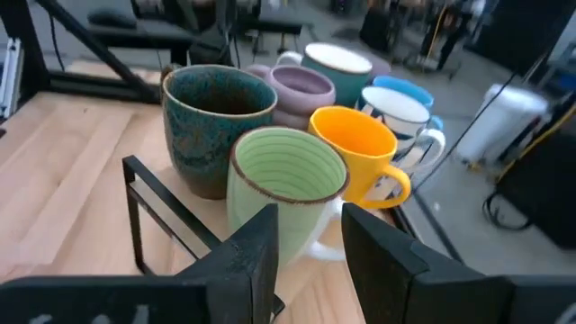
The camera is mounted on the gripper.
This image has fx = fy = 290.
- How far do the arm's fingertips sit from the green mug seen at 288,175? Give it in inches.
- From the end effector fingertips to the green mug seen at 288,175 it is 5.3 in.
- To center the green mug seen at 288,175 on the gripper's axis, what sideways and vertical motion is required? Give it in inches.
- To center the green mug seen at 288,175 on the tool axis, the gripper moves 0.4 in to the left and 1.5 in down.
